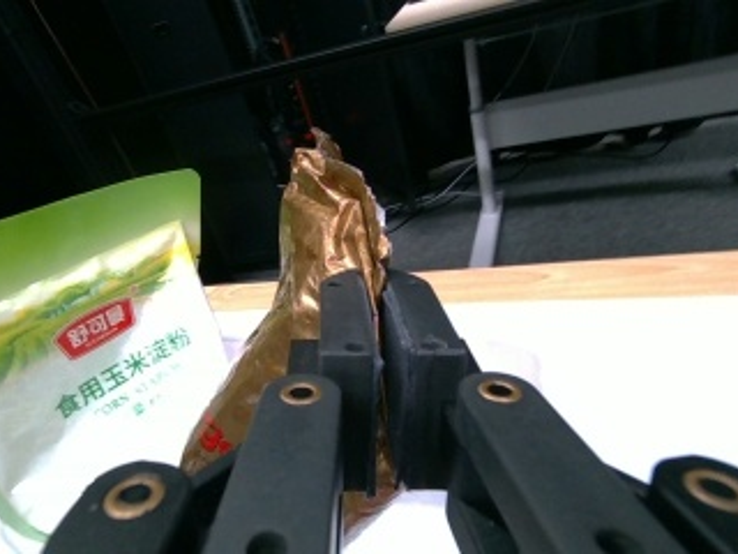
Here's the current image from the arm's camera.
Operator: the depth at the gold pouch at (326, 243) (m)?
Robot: 0.12 m.
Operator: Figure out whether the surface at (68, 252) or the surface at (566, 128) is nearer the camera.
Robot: The surface at (68, 252).
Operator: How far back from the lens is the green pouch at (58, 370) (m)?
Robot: 0.22 m.
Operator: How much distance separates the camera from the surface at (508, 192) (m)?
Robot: 1.90 m.
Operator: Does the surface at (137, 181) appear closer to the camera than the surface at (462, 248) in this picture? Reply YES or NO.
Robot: YES.
